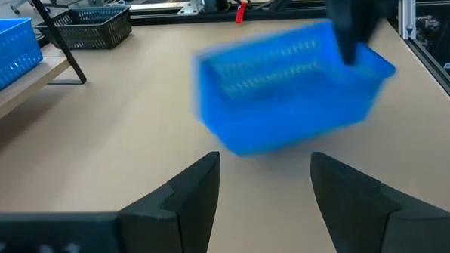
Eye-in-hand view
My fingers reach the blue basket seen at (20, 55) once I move 13 in left, 1 in up and 10 in forward.
